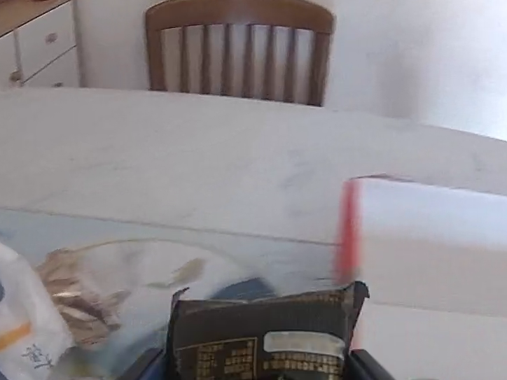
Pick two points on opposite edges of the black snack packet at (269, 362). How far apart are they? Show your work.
Physical size ≈ 4.6 cm
Edge pixels: (166, 354), (346, 368)
Size in pixels = √((346 − 166)² + (368 − 354)²) = 181 px
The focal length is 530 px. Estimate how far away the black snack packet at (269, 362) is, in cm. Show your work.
Depth = focal length × physical size / size in pixels = 530 × 4.6 / 181 = 13.5 cm
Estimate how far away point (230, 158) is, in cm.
57.1
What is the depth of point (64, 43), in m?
1.21
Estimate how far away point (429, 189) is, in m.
0.33
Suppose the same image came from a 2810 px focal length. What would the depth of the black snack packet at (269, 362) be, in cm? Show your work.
Depth = focal length × physical size / size in pixels = 2810 × 4.6 / 181 = 71.4 cm
